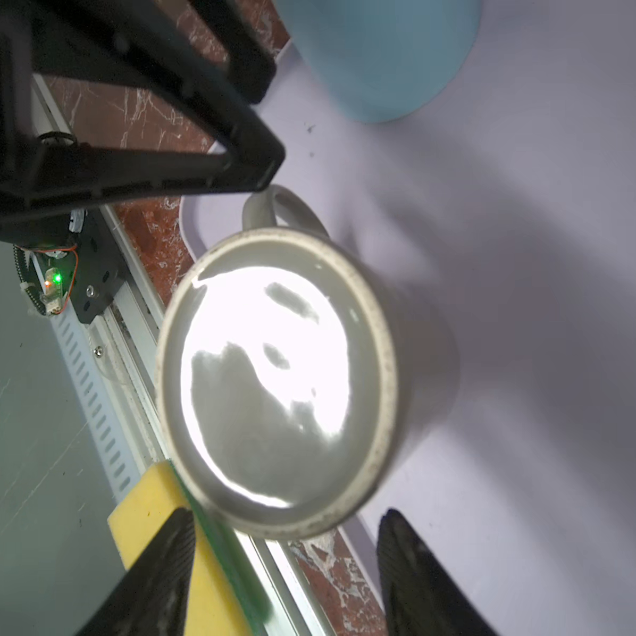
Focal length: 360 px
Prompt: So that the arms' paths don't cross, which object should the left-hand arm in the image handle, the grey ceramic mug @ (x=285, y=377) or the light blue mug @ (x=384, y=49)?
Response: the grey ceramic mug

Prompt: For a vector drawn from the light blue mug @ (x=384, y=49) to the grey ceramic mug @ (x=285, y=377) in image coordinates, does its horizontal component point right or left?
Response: left

